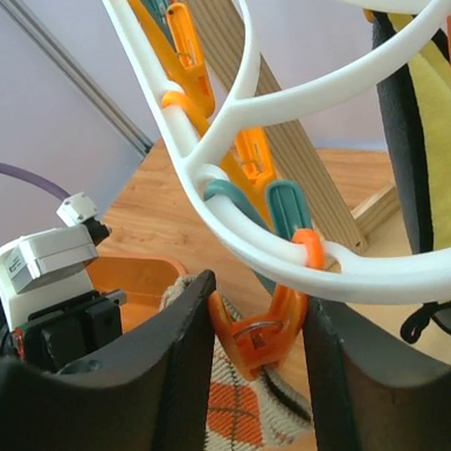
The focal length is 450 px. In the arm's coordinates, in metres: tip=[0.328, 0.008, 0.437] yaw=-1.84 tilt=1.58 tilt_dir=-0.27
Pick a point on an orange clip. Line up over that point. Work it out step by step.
Orange clip: at (259, 331)
Going straight down, the gripper lands at: (260, 279)
Offset right in the image ~ 0.004 m
Offset up in the image ~ -0.024 m
Image right, in the arm's axes = (cos(yaw), sin(yaw)) = (cos(-1.84), sin(-1.84)) = (-0.266, -0.964)
Image up, in the arm's axes = (-sin(yaw), cos(yaw)) = (0.964, -0.266)
Move = offset right * image right + offset up * image up = 0.004 * (-0.266, -0.964) + (-0.024) * (0.964, -0.266) = (-0.024, 0.003) m
New position = tip + move = (0.328, 0.008) + (-0.024, 0.003) = (0.304, 0.011) m
Distance to move = sqrt((-0.024)**2 + 0.003**2) = 0.024 m
Lined up already (within 0.02 m)? 0.024 >= 0.02, so no
